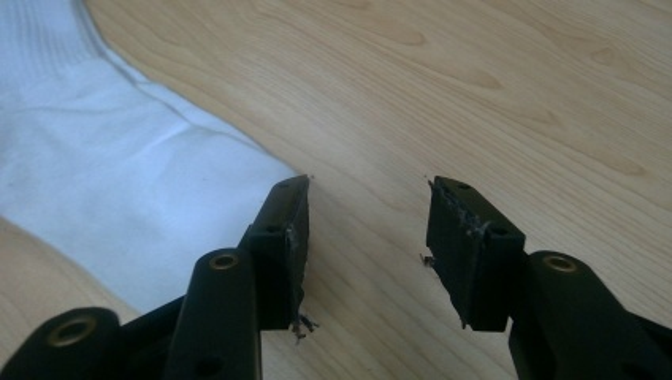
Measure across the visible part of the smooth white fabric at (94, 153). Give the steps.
Physical span ~ 9.2 cm
Edge pixels: (32, 232), (151, 82)
Span in pixels = sqrt((151 - 32)**2 + (232 - 82)**2) = 191 px
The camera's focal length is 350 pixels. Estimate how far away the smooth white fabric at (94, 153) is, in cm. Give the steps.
Depth = focal length * physical span / span in pixels = 350 * 9.2 / 191 = 16.9 cm
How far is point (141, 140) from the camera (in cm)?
17.1
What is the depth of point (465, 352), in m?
0.145
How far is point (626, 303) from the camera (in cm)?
15.3
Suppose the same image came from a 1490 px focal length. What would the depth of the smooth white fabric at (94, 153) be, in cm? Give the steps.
Depth = focal length * physical span / span in pixels = 1490 * 9.2 / 191 = 71.8 cm
